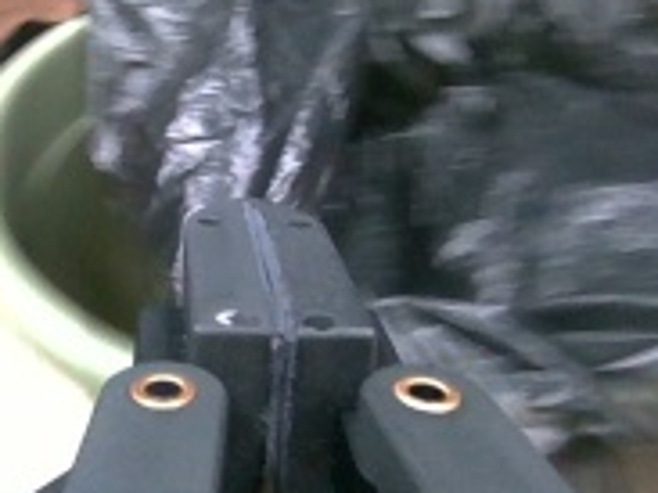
Q1. So is the surface at (x=37, y=102) further from the camera than 50 centimetres, would you say? Answer yes or no.
A1. No.

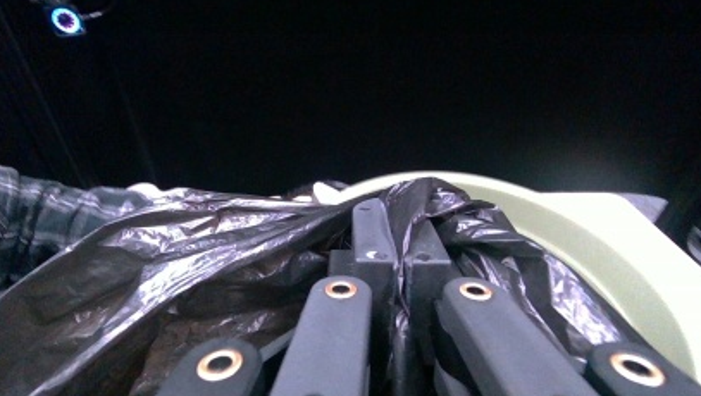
Q2. So is the surface at (x=161, y=142) further from the camera than 50 centimetres, would you say? Answer yes or no.
A2. Yes.

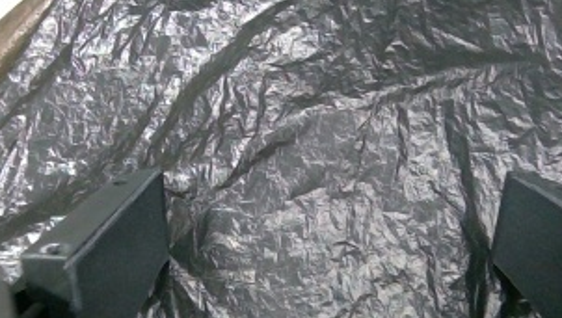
Q3. So is the surface at (x=267, y=95) further from the camera than 9 centimetres, would you say? Answer yes or no.
A3. Yes.

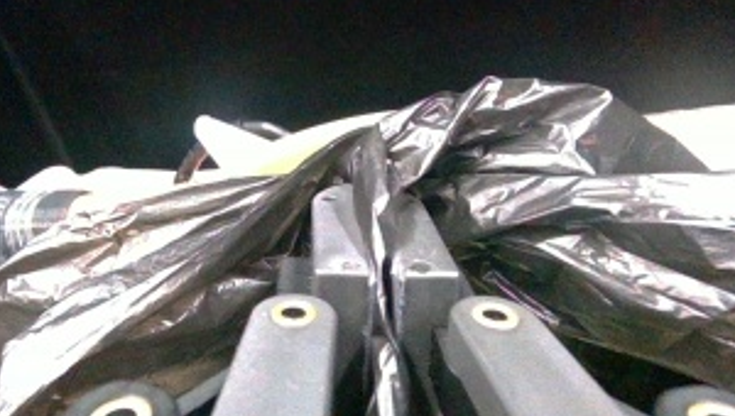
Q4. So is the surface at (x=728, y=118) further from the camera than 73 centimetres, would you say? Answer yes or no.
A4. No.

